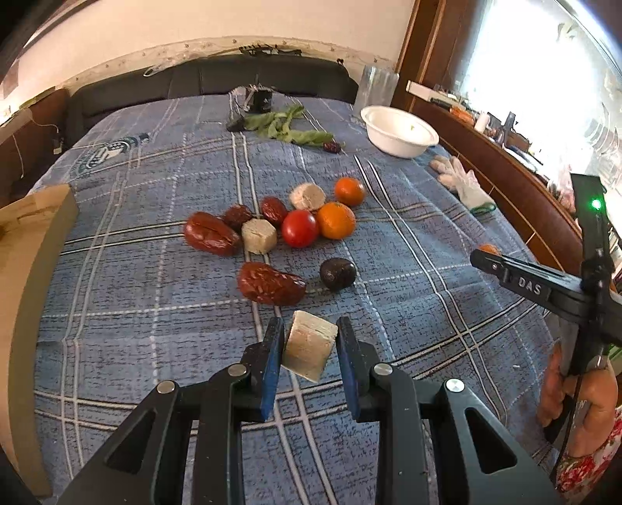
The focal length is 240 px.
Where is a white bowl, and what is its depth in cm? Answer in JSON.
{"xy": [399, 131], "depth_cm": 40.5}
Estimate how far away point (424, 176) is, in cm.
33.3
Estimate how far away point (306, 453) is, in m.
0.100
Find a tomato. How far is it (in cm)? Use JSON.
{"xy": [299, 228], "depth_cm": 18.4}
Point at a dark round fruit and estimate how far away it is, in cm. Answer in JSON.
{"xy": [338, 273], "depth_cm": 16.8}
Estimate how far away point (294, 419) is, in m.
0.113
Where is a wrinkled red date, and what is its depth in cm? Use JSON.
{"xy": [270, 288], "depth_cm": 14.6}
